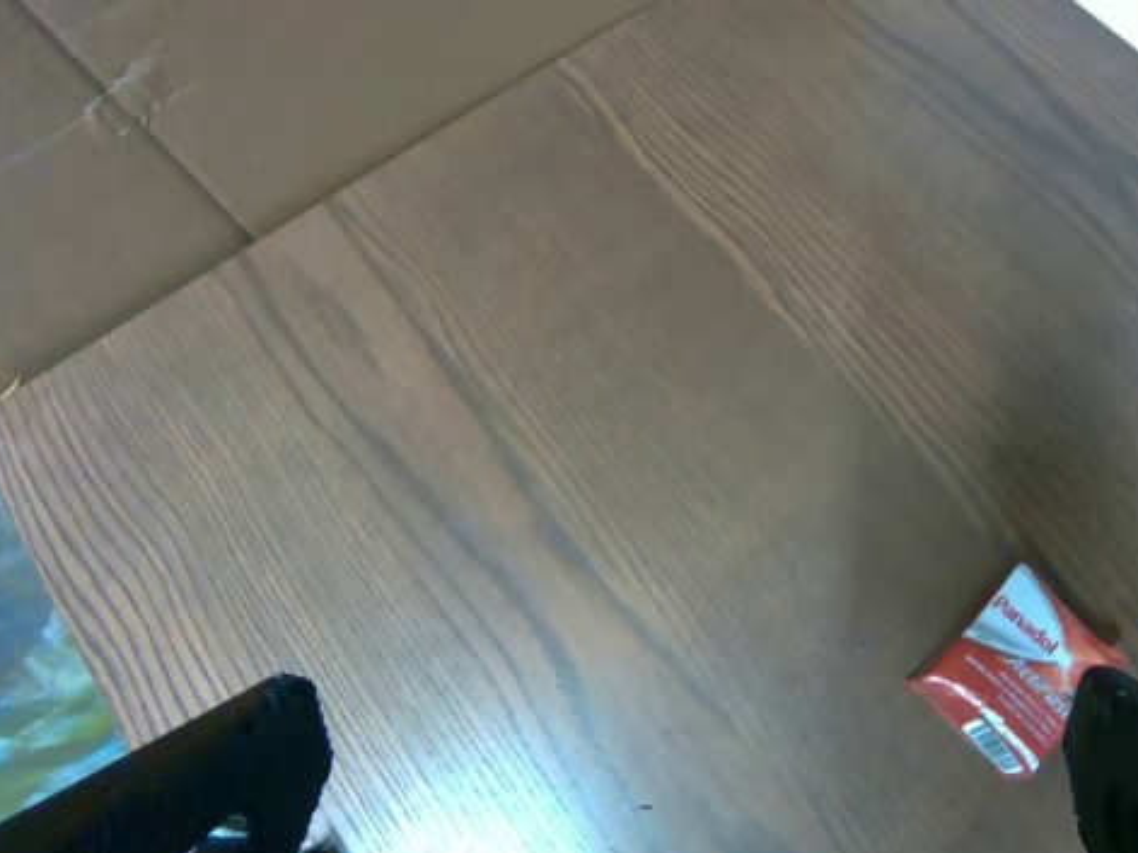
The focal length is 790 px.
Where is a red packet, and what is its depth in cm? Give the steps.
Pixel: (1001, 680)
Opposite edges: (964, 736), (1068, 613)
Size in the image = sqrt((1068 - 964)^2 + (736 - 613)^2) = 161 px
Real size: about 8.4 cm
Depth = focal length * real size / size in the image = 790 * 8.4 / 161 = 41.2 cm
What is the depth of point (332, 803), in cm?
41.3
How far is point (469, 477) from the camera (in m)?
0.47
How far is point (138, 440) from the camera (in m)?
0.48
